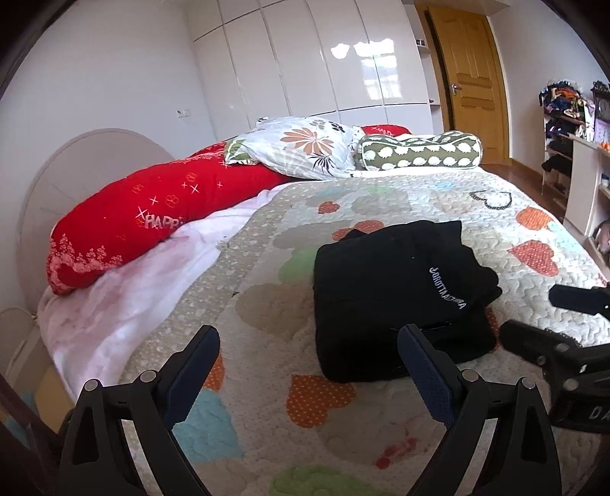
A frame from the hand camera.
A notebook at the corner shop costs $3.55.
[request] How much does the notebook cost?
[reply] The notebook costs $3.55.
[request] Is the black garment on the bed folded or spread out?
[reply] Folded up
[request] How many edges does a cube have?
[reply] A cube has 12 edges.
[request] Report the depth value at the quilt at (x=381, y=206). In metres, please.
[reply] 0.502 m
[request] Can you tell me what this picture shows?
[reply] It shows a bedroom seen past black gripper fingers, with a black garment lying on a patterned bedspread and pillows and red bedding behind it.
